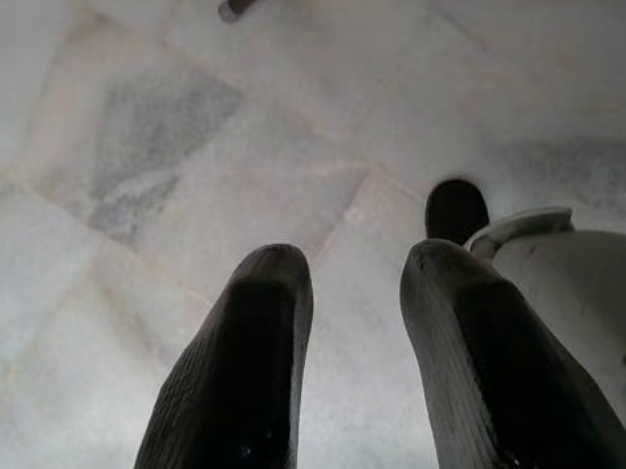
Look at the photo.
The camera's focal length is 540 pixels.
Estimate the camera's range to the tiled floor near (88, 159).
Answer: 74.5 centimetres.
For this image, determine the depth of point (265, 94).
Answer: 69.3 centimetres.
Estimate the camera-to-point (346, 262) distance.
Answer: 68.3 centimetres.
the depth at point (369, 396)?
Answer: 68.8 centimetres.
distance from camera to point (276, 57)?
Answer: 68.8 centimetres.
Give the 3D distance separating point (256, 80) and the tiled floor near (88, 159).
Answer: 25.8 centimetres.
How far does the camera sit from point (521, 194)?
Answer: 64.5 centimetres.
